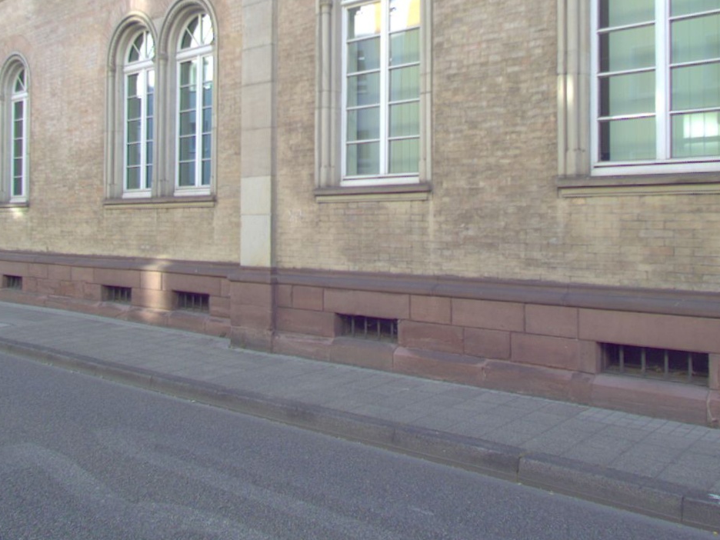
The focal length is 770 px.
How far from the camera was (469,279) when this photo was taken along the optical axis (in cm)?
722

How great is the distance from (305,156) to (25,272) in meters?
7.39

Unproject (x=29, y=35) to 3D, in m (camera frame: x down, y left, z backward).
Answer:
(-4.11, 5.99, -13.28)

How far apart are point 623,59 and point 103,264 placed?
814 cm

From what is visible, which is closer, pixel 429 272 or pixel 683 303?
pixel 683 303

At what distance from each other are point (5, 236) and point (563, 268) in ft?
36.8

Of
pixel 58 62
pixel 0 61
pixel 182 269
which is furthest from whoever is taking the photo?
pixel 0 61

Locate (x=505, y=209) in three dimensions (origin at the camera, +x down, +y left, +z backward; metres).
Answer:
(-0.53, -1.29, -6.91)

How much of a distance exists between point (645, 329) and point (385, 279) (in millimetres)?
2595

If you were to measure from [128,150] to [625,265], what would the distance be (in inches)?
323

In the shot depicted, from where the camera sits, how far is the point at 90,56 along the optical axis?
11.9 m

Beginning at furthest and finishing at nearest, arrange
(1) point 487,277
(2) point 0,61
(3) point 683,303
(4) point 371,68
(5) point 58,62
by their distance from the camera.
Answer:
(2) point 0,61
(5) point 58,62
(4) point 371,68
(1) point 487,277
(3) point 683,303

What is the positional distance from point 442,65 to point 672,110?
6.92 ft

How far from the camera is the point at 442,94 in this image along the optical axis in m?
7.26

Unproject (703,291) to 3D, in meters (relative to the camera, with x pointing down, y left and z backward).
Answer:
(0.14, -2.54, -5.89)

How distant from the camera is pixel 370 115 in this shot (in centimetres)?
878

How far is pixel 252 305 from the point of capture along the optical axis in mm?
8863

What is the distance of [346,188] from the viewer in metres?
8.10

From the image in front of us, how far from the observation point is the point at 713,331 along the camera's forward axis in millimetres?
5770

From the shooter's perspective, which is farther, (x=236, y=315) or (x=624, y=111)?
(x=236, y=315)

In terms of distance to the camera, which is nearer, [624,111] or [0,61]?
[624,111]

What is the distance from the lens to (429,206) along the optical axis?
24.4 feet

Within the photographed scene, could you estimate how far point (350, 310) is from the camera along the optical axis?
8.00 m
